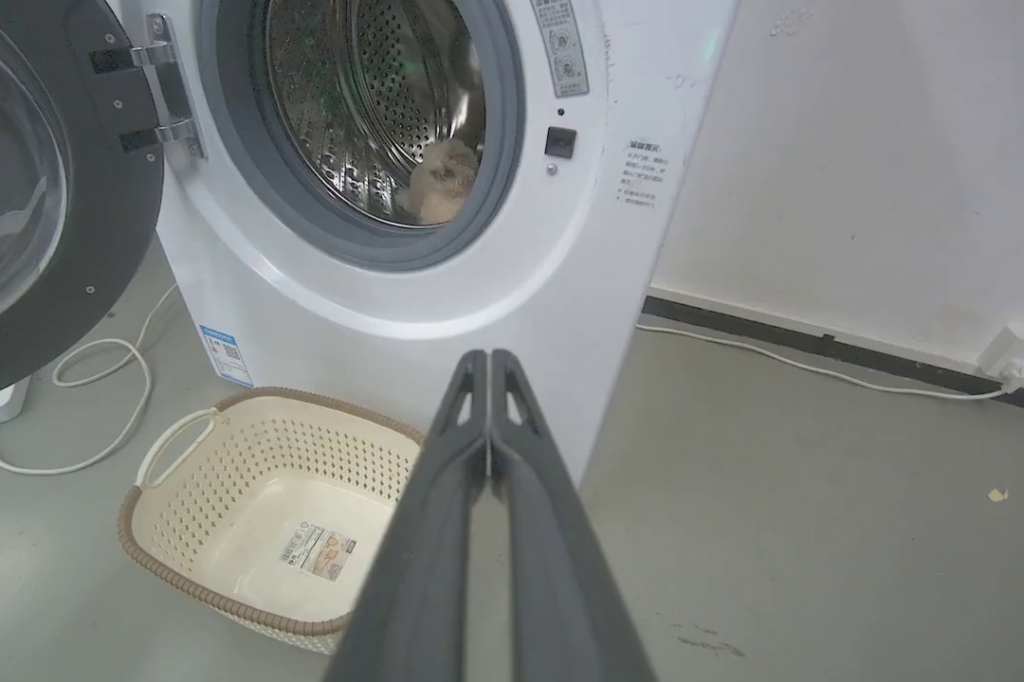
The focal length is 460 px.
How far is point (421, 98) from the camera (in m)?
0.768
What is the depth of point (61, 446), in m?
0.688
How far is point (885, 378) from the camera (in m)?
0.864
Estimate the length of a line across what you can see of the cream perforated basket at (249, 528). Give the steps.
Actual span ≈ 25.4 cm
Edges: (215, 608), (307, 393)
Span in pixels = √((307 - 215)² + (608 - 393)²) = 234 px
